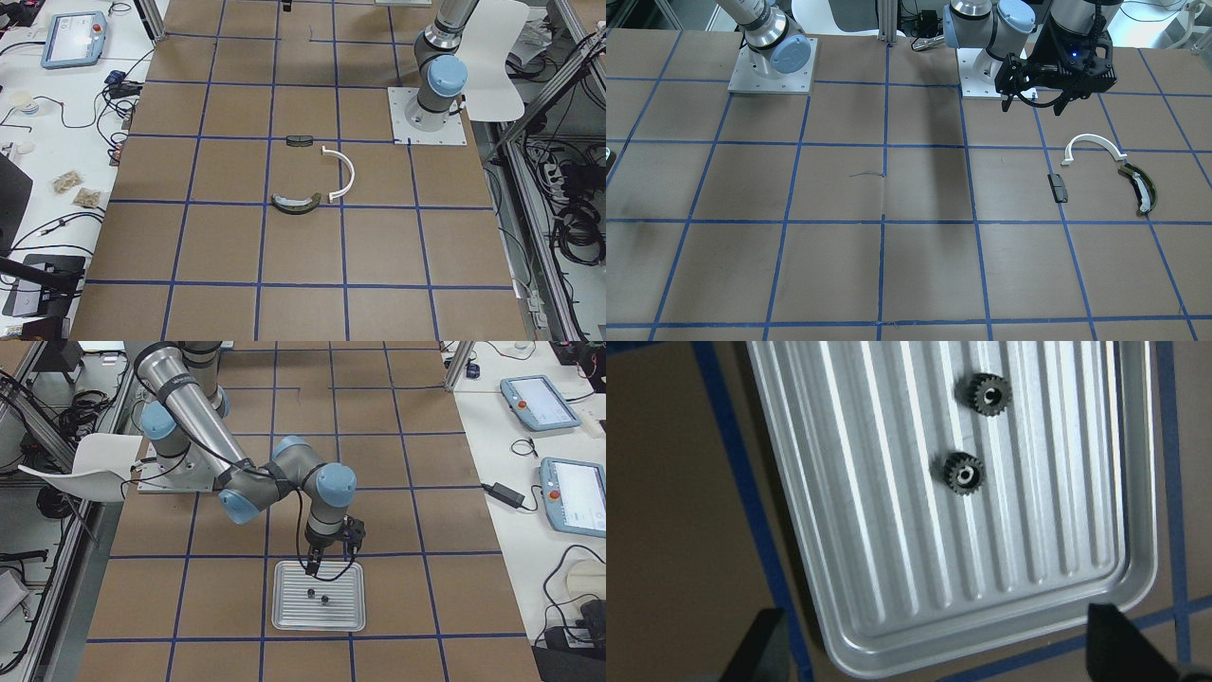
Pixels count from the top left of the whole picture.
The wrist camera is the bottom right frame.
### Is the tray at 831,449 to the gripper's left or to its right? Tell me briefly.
I'd say left.

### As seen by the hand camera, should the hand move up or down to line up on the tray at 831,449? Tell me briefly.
Up, in its own frame.

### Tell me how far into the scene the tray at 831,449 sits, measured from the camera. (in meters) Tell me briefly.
Estimated at 0.262 meters.

